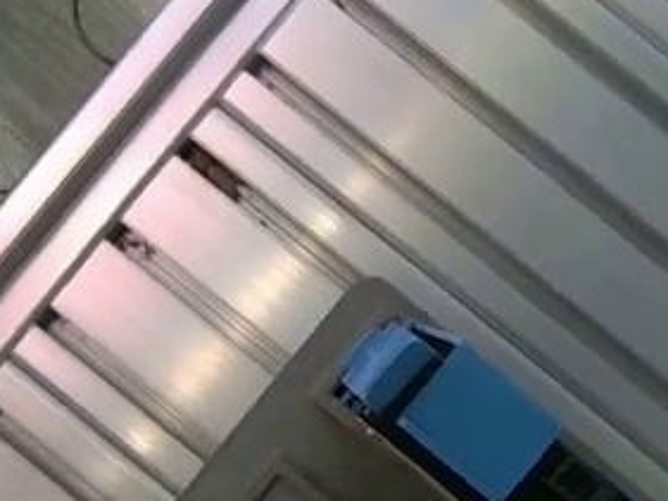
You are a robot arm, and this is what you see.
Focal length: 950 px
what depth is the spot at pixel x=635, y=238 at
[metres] 0.345 m.
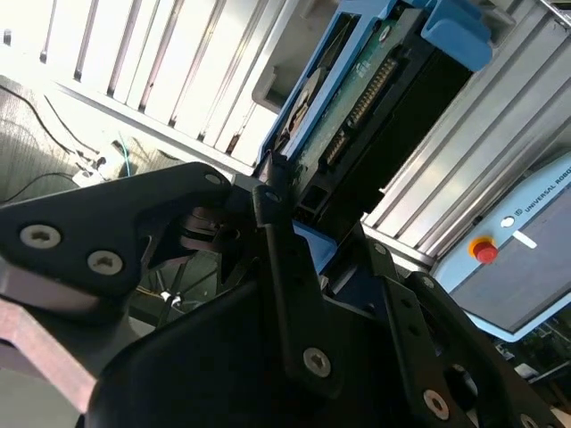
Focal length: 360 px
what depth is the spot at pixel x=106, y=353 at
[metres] 0.062 m.
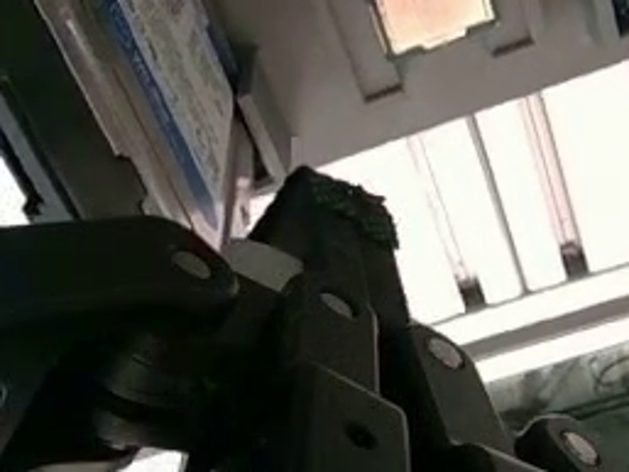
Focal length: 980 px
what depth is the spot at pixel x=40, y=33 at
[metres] 0.166 m.
